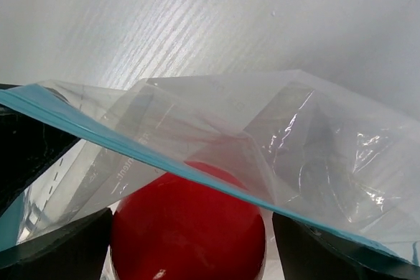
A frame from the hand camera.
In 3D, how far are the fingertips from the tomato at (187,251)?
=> 41 millimetres
